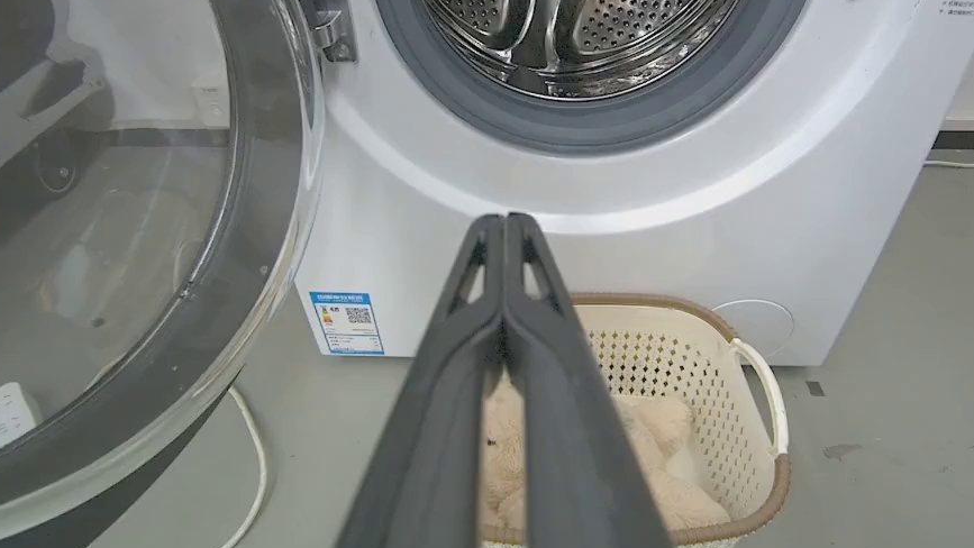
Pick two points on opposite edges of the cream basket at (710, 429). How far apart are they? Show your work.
True size ~ 23.1 cm
Endpoints: (656, 296), (752, 531)
Size in pixels = sqrt((752 - 656)**2 + (531 - 296)**2) = 254 px
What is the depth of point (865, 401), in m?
0.64
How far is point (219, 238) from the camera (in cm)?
33.8
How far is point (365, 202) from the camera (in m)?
0.53
